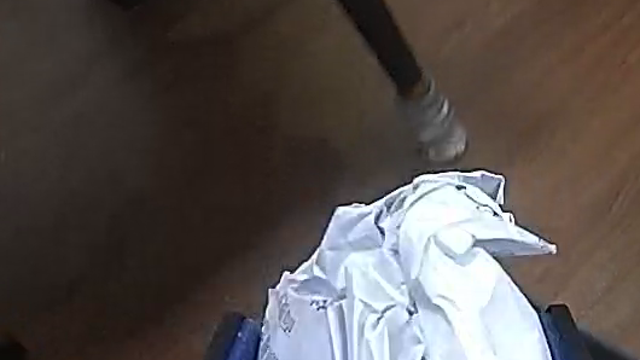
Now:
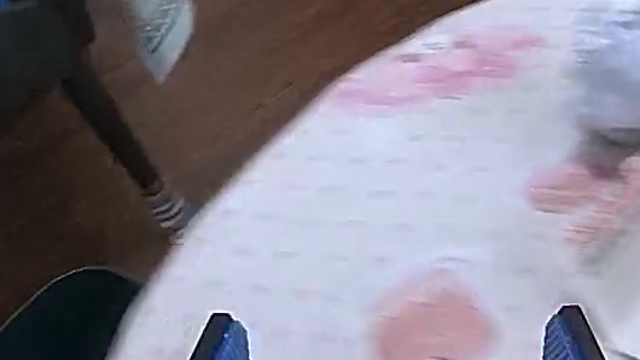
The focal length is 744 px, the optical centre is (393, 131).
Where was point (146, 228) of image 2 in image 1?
[394, 143]
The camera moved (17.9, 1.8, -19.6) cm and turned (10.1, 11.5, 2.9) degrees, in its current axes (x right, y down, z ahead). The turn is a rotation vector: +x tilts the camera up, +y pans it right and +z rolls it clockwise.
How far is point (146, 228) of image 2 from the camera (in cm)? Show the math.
Same point in image 1: (394, 143)
Lens distortion: too large to triangulate
Depth ≈ 96.3 cm
